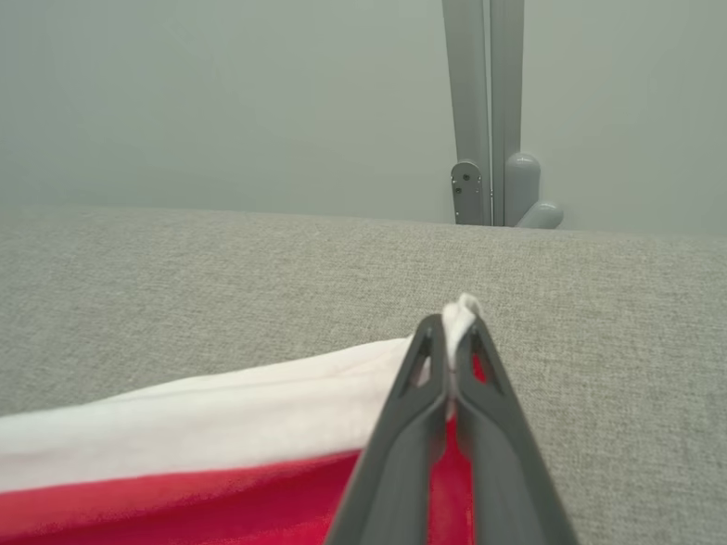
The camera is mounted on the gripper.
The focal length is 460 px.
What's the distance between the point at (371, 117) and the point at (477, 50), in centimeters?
around 14 centimetres
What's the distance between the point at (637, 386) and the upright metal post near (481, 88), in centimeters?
around 39 centimetres
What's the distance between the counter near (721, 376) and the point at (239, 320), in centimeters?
around 20 centimetres
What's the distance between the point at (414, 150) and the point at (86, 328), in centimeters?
around 39 centimetres
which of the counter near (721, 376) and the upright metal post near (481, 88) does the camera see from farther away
the upright metal post
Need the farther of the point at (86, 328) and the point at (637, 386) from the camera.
the point at (86, 328)
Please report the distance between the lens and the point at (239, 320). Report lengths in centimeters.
around 21 centimetres
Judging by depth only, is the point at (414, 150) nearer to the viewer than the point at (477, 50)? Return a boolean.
false
